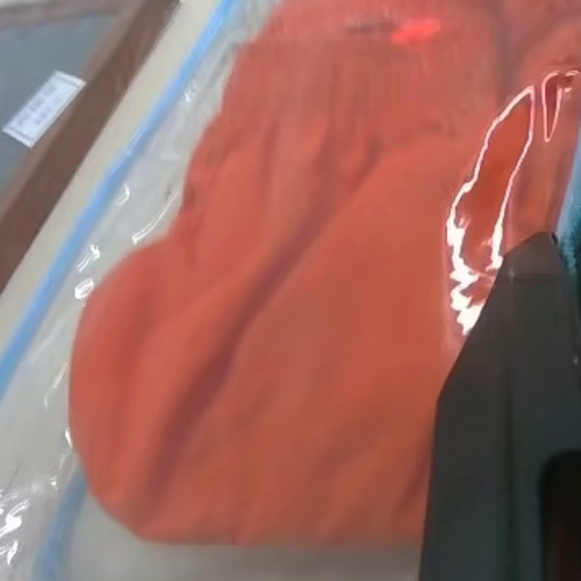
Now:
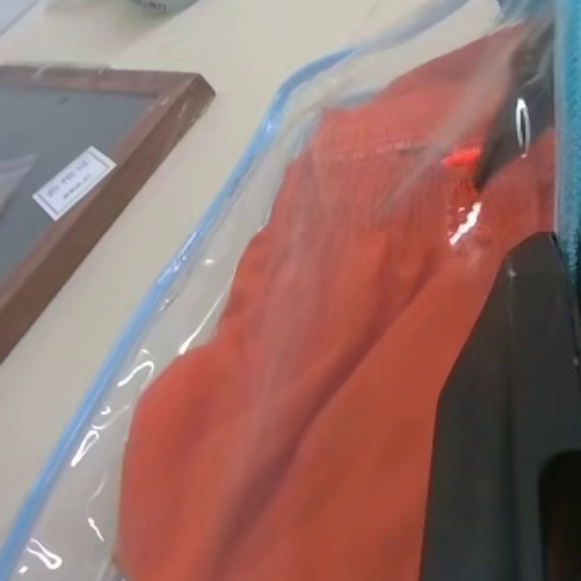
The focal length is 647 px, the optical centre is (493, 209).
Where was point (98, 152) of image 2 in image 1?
[65, 75]
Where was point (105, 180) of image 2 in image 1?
[76, 100]
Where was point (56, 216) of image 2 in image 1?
[30, 143]
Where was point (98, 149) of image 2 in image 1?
[65, 72]
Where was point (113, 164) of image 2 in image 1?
[82, 82]
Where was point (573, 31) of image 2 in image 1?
moved
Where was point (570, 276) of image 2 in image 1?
on the gripper
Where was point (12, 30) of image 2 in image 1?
out of view
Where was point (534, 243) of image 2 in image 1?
on the gripper
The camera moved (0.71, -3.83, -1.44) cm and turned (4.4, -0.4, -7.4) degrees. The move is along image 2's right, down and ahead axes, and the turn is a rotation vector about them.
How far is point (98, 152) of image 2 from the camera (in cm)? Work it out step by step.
Match in image 1: (65, 75)
Lens distortion: too large to triangulate
Estimated depth ≈ 32.9 cm
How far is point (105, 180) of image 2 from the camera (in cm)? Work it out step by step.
Match in image 1: (76, 100)
Lens distortion: too large to triangulate
Estimated depth ≈ 31.1 cm
